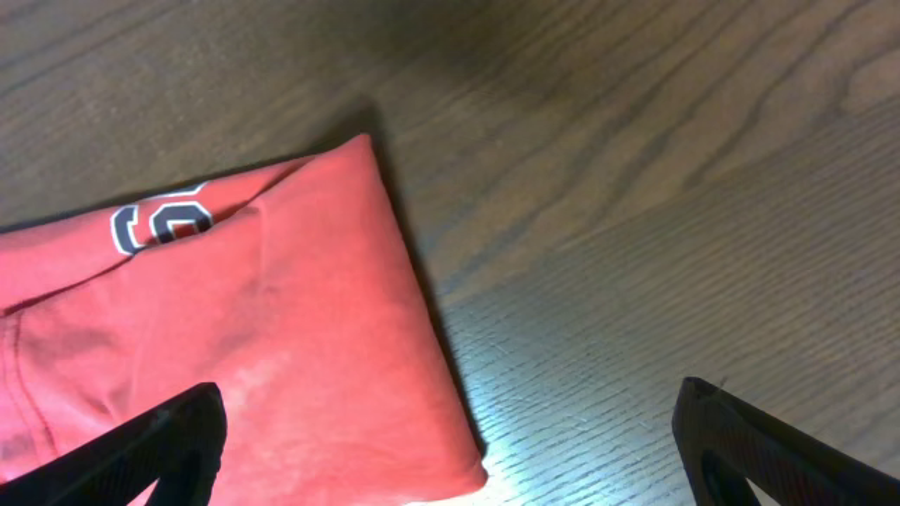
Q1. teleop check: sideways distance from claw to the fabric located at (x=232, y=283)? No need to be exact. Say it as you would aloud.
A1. ten centimetres to the left

